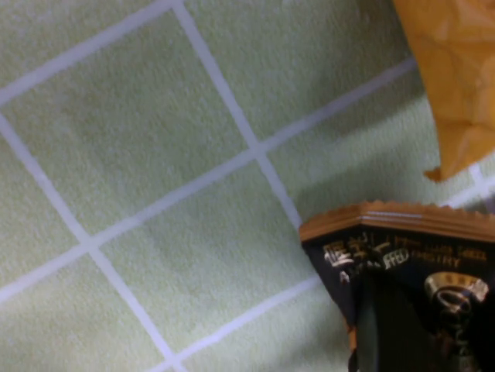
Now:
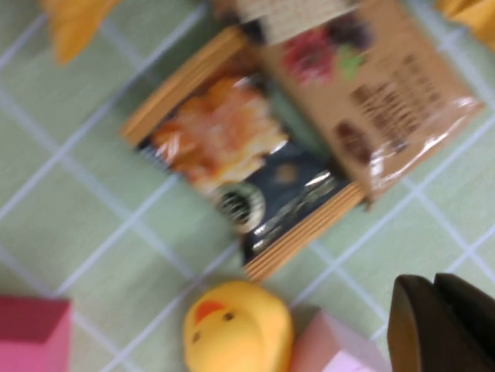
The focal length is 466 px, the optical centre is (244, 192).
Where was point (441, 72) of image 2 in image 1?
out of view
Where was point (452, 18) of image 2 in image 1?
out of view
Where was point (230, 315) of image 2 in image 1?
out of view
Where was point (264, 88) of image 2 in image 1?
out of view
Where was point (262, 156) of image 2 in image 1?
out of view
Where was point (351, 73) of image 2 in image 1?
out of view
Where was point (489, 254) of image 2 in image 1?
out of view
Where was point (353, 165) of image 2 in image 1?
out of view
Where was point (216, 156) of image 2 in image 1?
out of view
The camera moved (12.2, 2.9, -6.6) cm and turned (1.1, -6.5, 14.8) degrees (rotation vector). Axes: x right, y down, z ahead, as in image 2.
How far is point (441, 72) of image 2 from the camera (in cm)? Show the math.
Match in image 1: out of view, so can't triangulate
Estimated depth ~ 18.8 cm
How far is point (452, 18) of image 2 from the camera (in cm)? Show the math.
Match in image 1: out of view, so can't triangulate
Estimated depth ~ 18.1 cm
